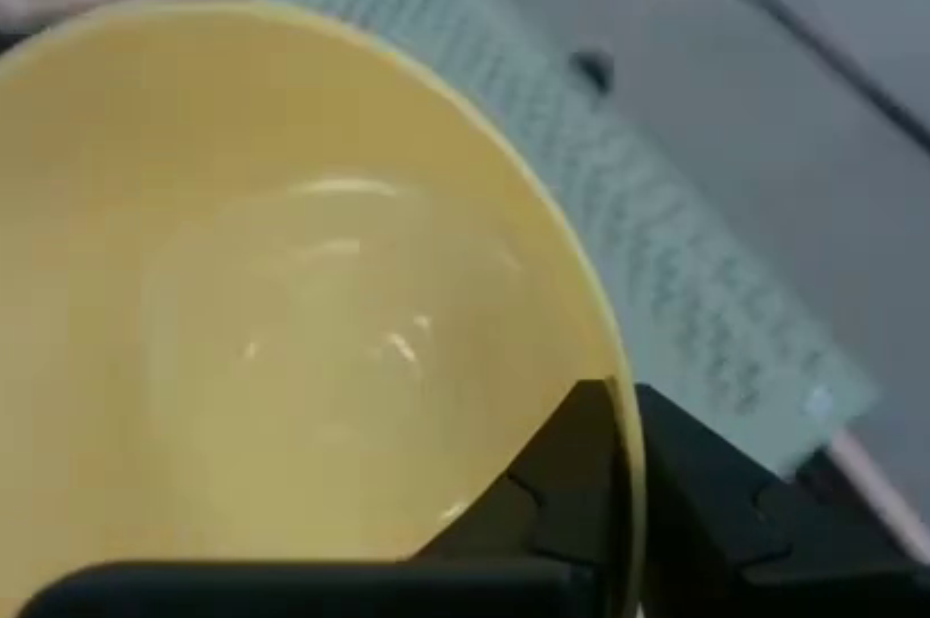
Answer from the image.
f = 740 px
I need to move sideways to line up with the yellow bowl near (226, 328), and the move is 7.2 centimetres to the left.
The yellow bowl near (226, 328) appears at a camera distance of 14.2 centimetres.
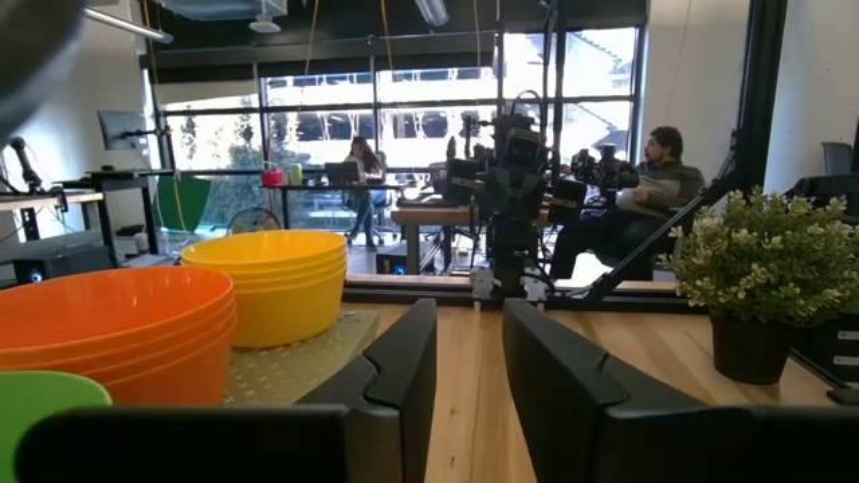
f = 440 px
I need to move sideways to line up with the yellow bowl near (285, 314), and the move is 11.1 centimetres to the left.
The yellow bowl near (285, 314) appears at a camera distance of 29.6 centimetres.
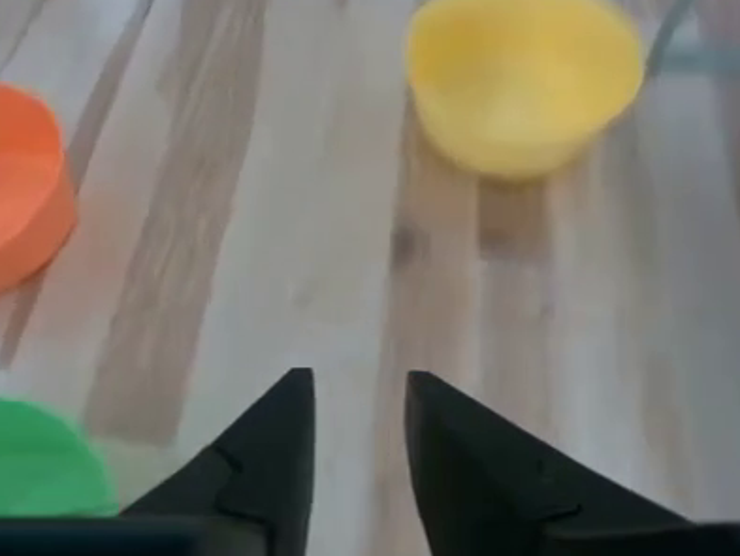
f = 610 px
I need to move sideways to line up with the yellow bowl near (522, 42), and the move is 11.8 centimetres to the right.
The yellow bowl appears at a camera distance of 35.6 centimetres.
